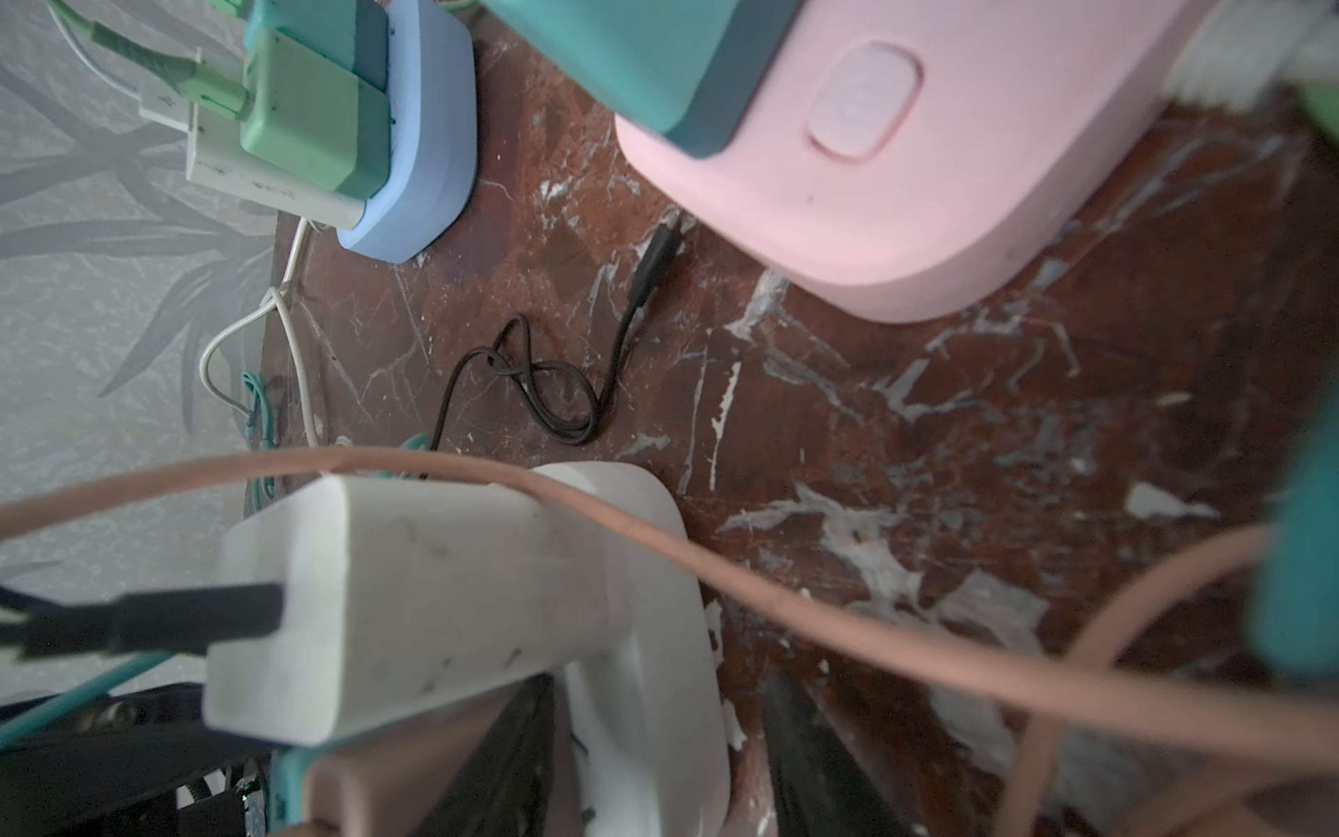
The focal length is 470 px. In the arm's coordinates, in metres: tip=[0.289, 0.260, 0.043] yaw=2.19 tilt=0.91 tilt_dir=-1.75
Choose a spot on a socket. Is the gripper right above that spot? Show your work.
Socket: pixel (637, 579)
Where the gripper would land: (734, 649)
Error right in the picture ≈ -0.010 m
Error up in the picture ≈ 0.018 m
Picture right, in the arm's axes = (cos(yaw), sin(yaw)) = (cos(2.19), sin(2.19)) = (-0.580, 0.814)
Picture up, in the arm's axes = (-sin(yaw), cos(yaw)) = (-0.814, -0.580)
Move = error right × picture right + error up × picture up = -0.010 × (-0.580, 0.814) + 0.018 × (-0.814, -0.580) = (-0.009, -0.019) m
Target = tip + move = (0.289, 0.260) + (-0.009, -0.019) = (0.280, 0.241) m
Distance to move = √((-0.009)² + (-0.019)²) = 0.021 m
Lined up (within 0.02 m)? 0.021 ≥ 0.02, so no
